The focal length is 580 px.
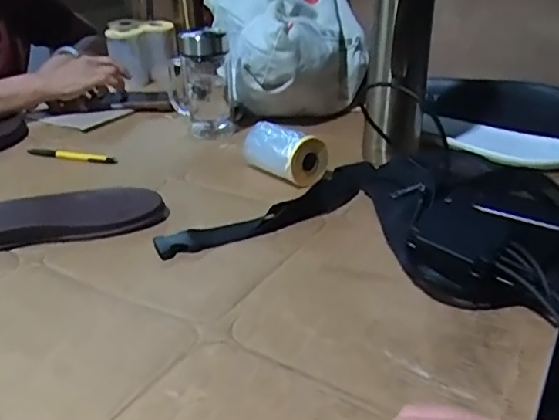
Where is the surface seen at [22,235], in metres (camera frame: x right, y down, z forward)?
(-0.281, 0.028, 0.630)

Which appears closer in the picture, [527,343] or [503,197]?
[527,343]

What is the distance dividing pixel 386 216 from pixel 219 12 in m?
0.576

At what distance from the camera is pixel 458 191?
615 millimetres

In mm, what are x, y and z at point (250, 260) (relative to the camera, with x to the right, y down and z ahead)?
(-29, 51, 585)

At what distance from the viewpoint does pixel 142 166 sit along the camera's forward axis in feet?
2.709

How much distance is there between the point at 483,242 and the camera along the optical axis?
545 millimetres

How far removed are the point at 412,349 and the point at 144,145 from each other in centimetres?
55.8

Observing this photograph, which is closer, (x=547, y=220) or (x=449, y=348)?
(x=449, y=348)

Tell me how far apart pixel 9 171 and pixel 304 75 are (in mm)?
464

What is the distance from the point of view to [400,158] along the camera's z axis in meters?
0.731

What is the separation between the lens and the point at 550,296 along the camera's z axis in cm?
50.7

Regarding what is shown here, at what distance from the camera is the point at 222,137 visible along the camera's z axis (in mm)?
962

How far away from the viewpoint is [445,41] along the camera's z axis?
1061 millimetres

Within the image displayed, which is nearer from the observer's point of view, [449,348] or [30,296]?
[449,348]

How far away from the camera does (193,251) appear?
1.990ft

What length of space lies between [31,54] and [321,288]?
3.086 feet

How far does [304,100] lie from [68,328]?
579 mm

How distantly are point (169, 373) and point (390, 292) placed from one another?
225 millimetres

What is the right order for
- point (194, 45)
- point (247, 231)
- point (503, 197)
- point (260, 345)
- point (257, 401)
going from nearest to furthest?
point (257, 401) → point (260, 345) → point (503, 197) → point (247, 231) → point (194, 45)

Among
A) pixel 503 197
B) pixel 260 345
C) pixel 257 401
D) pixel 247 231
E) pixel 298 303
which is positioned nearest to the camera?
pixel 257 401

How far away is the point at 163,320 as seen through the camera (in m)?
0.509

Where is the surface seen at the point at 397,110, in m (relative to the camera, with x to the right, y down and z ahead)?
(0.159, -0.135, 0.790)
